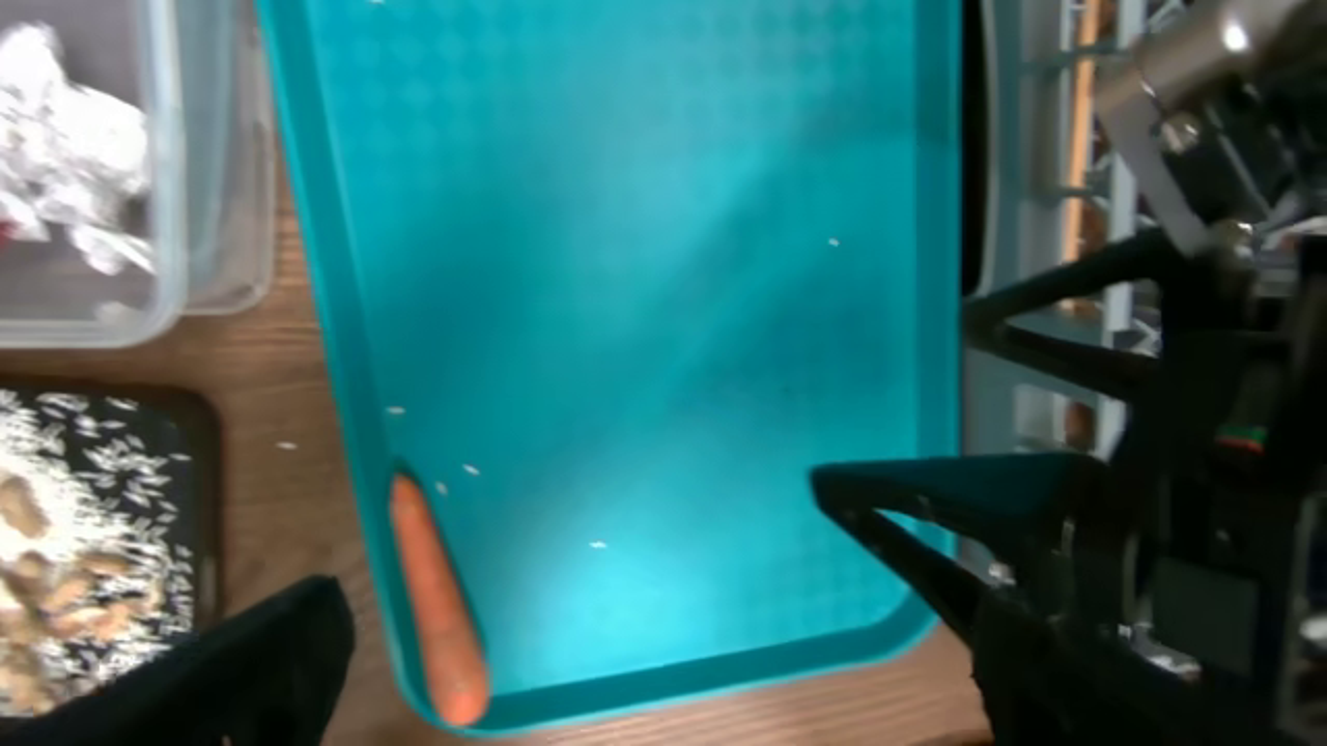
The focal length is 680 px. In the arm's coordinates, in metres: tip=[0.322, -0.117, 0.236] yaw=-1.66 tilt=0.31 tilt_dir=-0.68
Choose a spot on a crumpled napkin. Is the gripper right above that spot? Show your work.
Crumpled napkin: at (61, 125)
Spot straight below the gripper: (577, 345)
Error right in the image ≈ -0.194 m
Error up in the image ≈ 0.091 m
Image right, in the arm's axes = (cos(yaw), sin(yaw)) = (cos(-1.66), sin(-1.66)) = (-0.089, -0.996)
Image up, in the arm's axes = (-sin(yaw), cos(yaw)) = (0.996, -0.089)
Move = error right × image right + error up × image up = -0.194 × (-0.089, -0.996) + 0.091 × (0.996, -0.089) = (0.108, 0.185) m
New position = tip + move = (0.322, -0.117) + (0.108, 0.185) = (0.430, 0.068) m
Length of the move = √(0.108² + 0.185²) = 0.214 m
Lined up (within 0.02 m)? 0.214 ≥ 0.02, so no
